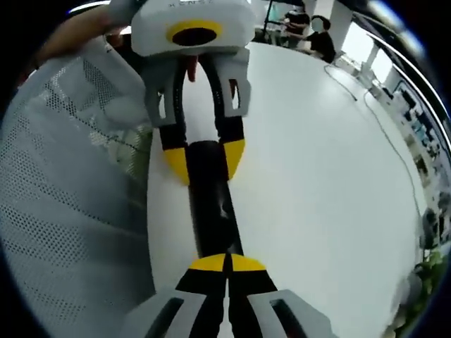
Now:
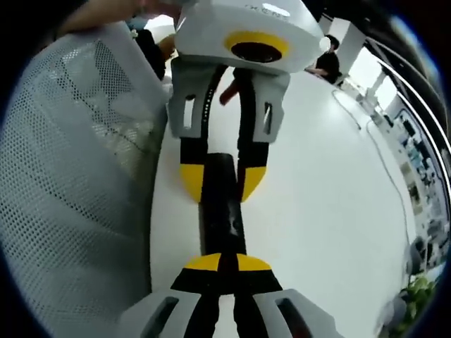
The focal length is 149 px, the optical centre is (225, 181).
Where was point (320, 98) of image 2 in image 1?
[312, 76]
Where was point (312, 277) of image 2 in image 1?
[314, 259]
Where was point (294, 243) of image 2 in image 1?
[291, 223]
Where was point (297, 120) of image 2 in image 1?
[287, 99]
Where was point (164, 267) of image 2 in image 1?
[161, 255]
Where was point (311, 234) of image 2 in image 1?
[309, 213]
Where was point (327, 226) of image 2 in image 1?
[327, 203]
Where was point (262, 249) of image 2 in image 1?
[256, 232]
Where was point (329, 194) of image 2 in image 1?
[327, 170]
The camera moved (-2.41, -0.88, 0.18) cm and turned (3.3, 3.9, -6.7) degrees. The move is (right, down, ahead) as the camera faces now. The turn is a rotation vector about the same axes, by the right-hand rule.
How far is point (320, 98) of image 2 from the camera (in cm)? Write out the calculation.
Match in image 1: (312, 76)
Lens distortion: too large to triangulate
Depth ≈ 38.8 cm
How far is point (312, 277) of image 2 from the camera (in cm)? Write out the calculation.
Match in image 1: (314, 259)
Lens distortion: too large to triangulate
Depth ≈ 13.2 cm
